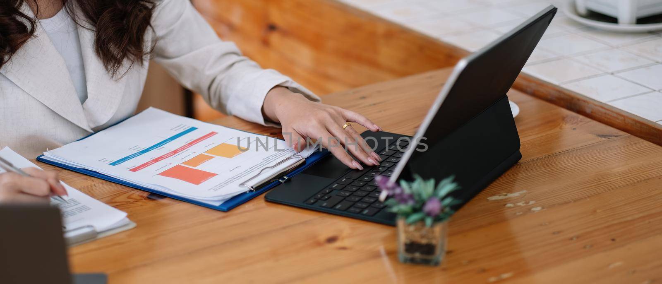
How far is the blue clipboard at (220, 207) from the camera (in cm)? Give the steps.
Edges: (36, 158), (327, 154)
Real span ≈ 39.0 cm
Apparent span = √((327 - 36)² + (158 - 154)²) = 291 px
Focal length ≈ 1440 px
Depth = focal length × real span / apparent span = 1440 × 39.0 / 291 = 193.0 cm
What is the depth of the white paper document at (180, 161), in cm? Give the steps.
Edges: (44, 156), (316, 148)
Real span ≈ 37.8 cm
Apparent span = √((316 - 44)² + (156 - 148)²) = 272 px
Depth = focal length × real span / apparent span = 1440 × 37.8 / 272 = 200.1 cm
